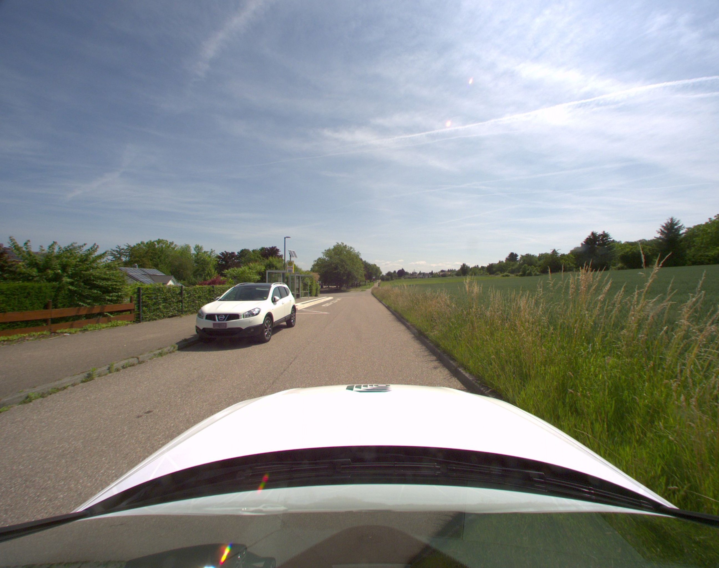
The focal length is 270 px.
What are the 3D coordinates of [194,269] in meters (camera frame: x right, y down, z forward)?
(-45.01, -3.39, 71.02)

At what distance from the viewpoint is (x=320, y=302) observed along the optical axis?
86.9 ft

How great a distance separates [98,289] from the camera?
866 centimetres

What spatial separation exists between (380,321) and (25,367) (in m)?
9.30

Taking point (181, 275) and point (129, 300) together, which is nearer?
point (129, 300)

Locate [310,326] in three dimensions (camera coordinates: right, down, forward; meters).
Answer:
(-2.03, 1.64, 10.17)

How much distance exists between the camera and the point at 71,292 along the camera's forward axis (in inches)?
301

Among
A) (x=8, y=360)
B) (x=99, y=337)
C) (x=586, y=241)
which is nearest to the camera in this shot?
(x=8, y=360)

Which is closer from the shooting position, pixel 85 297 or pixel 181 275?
pixel 85 297

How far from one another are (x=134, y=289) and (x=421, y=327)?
1043 cm

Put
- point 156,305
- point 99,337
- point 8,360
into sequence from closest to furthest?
point 8,360, point 99,337, point 156,305

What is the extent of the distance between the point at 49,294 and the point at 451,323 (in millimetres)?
10333

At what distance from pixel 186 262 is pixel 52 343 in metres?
72.8

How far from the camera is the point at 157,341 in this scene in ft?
22.9

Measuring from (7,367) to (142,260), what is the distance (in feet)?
235

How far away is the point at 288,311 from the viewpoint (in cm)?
953

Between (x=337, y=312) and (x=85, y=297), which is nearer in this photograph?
(x=85, y=297)

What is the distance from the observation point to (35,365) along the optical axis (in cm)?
471

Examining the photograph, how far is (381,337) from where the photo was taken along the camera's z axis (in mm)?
7706

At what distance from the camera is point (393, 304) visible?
14.4 m

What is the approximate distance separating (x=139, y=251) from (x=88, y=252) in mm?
67667

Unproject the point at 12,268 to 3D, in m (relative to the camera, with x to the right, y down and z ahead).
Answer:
(-9.57, -0.39, 7.31)

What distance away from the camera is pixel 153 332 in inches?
318
